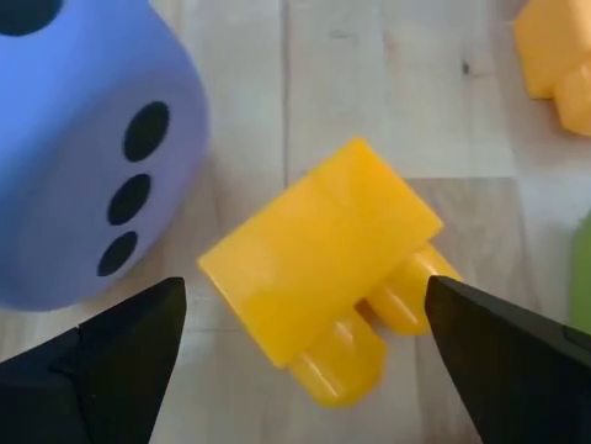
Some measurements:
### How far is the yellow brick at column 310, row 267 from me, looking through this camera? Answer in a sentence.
It's about 11.2 cm away.

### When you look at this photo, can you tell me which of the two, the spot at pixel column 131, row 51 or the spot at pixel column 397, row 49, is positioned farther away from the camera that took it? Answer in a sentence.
It would be the spot at pixel column 397, row 49.

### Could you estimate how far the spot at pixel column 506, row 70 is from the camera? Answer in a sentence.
The camera is 16.9 cm from the spot at pixel column 506, row 70.

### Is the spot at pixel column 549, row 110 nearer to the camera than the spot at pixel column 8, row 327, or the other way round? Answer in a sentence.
The spot at pixel column 8, row 327 is nearer.

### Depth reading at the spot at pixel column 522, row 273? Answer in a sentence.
It's roughly 14.7 cm from the lens.

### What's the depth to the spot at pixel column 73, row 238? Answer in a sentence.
That's 9.2 cm.

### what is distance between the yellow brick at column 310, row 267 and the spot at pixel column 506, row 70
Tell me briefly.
roughly 12.6 cm

